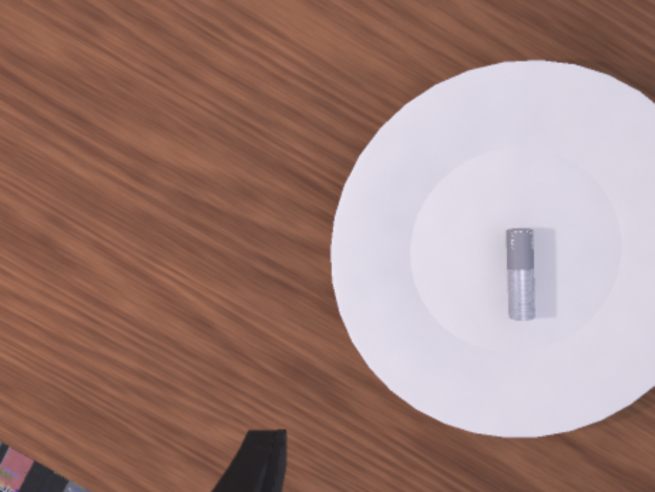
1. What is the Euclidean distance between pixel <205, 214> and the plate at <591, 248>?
~22.1 centimetres
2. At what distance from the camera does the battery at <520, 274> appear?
~30.6 centimetres
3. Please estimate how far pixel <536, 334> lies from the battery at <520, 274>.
~4.4 centimetres
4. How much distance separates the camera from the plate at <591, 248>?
~31.5 centimetres
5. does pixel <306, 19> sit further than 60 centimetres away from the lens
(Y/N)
N
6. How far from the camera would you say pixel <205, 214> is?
~33.3 centimetres
